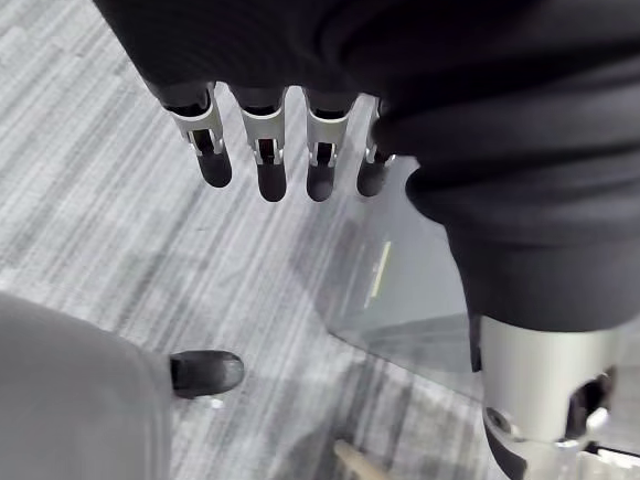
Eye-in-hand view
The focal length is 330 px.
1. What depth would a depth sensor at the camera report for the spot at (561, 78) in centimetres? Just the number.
5
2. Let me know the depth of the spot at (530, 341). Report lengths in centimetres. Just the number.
8
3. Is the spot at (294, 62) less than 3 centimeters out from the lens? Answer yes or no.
no
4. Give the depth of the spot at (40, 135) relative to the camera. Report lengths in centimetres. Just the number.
57
